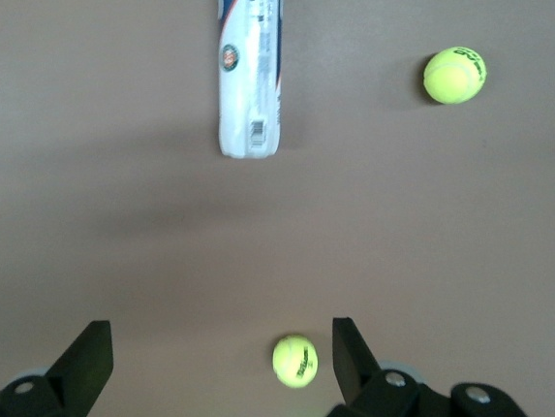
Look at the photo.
(1) For someone facing the camera, would it be right to tell them the can at (250, 14) is on their left compared to the ball at (454, 74)?
Solution: no
(2) If the gripper visits the ball at (454, 74) and then comes home, is the outward part of the trip rightward as seen from the wrist camera?
Solution: yes
